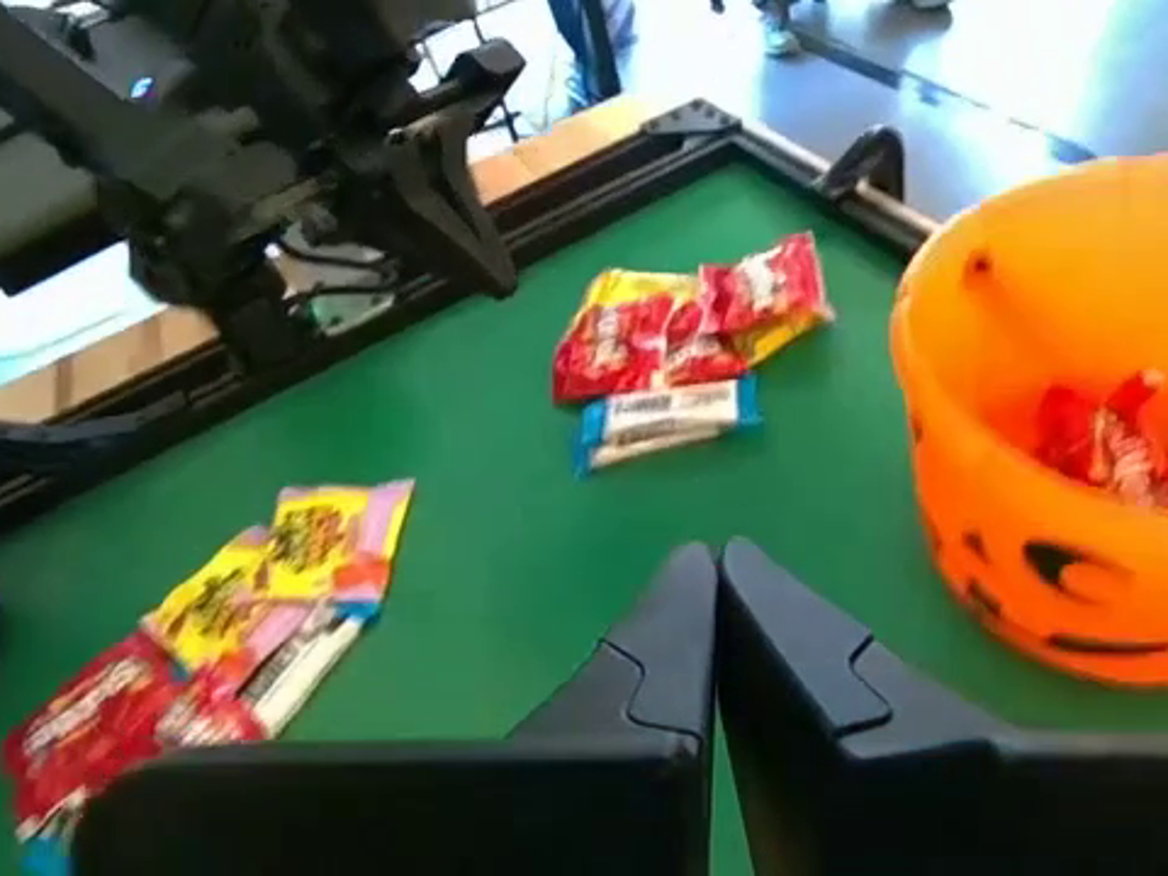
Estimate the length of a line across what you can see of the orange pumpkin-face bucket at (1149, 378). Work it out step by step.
Actual size ≈ 19.0 cm
Opposite edges: (1149, 159), (1149, 682)
Size in the image = 682 - 159 = 523 px
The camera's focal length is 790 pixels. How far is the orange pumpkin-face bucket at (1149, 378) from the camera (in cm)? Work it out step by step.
Distance = focal length · actual size / size in the image = 790 · 19.0 / 523 = 28.7 cm
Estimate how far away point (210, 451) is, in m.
0.511
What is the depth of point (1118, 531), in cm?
20.8
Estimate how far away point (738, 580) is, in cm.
8.8
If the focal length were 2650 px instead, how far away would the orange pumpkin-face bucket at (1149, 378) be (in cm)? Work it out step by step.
Distance = focal length · actual size / size in the image = 2650 · 19.0 / 523 = 96.3 cm
